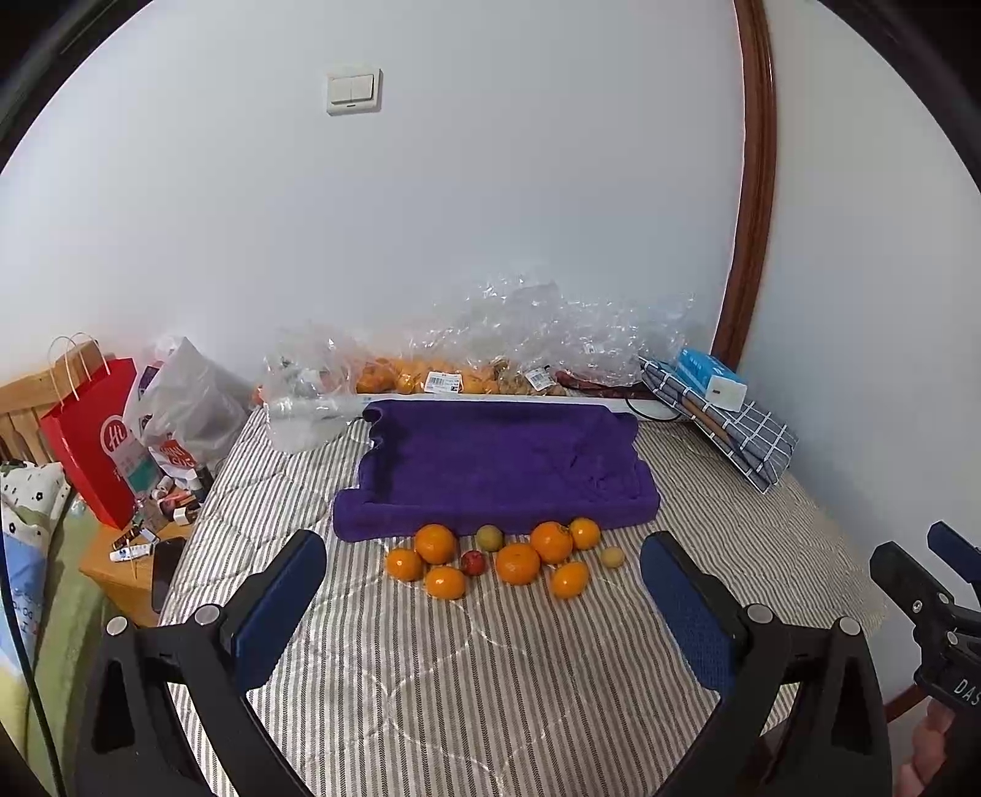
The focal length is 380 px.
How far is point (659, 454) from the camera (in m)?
0.52
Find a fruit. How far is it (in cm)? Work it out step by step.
Location: (503, 558)
Edges: (495, 564), (541, 564)
Span in the image = 541 − 495 = 46 px
True span ≈ 4.3 cm
Depth = focal length × true span / span in the image = 380 × 4.3 / 46 = 35.5 cm
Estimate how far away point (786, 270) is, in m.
0.54
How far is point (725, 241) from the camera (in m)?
0.63
